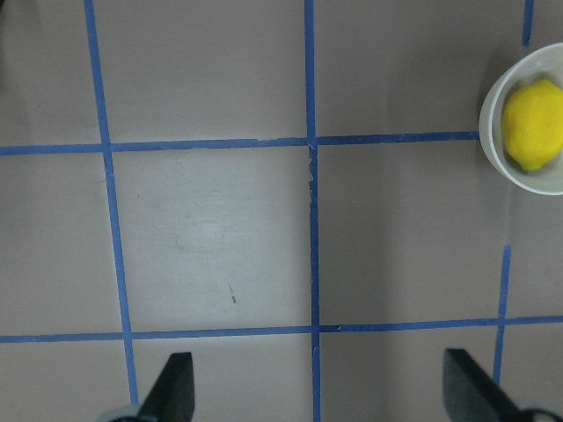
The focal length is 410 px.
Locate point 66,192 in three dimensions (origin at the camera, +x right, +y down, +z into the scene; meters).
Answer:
(-0.258, -0.024, 0.485)

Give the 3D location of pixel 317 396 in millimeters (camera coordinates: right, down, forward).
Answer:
(45, 247, 547)

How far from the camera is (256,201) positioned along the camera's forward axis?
19.31 inches

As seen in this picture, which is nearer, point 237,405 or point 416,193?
point 416,193

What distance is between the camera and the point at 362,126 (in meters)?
0.474

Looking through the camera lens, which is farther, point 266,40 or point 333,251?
point 333,251

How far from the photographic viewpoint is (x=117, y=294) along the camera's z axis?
1.683 feet

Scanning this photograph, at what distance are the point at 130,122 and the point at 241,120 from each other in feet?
0.417

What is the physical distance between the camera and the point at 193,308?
51.8 centimetres

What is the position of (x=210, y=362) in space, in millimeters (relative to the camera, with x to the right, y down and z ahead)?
(-96, 197, 535)

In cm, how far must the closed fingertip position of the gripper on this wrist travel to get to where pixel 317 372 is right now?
41.0

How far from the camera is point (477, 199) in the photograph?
1.621ft

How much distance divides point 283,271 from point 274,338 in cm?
9.3

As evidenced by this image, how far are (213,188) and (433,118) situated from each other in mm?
270

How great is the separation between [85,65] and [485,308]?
564 millimetres

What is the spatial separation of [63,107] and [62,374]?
0.342 m

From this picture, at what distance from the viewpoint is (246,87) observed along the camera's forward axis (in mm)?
462

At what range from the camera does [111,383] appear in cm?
53.9

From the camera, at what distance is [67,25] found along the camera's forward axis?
44.6cm

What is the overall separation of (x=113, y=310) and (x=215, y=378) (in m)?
0.159

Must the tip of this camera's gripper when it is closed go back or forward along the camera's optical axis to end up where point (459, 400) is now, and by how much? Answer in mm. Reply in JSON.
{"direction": "back", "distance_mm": 30}

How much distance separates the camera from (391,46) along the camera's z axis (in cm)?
45.6

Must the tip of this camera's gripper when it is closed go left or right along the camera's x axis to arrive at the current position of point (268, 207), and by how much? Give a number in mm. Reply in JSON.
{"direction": "left", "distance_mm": 31}

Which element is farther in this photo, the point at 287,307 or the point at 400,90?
the point at 287,307

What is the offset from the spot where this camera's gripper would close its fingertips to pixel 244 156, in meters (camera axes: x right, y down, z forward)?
(-0.059, -0.124, 0.318)
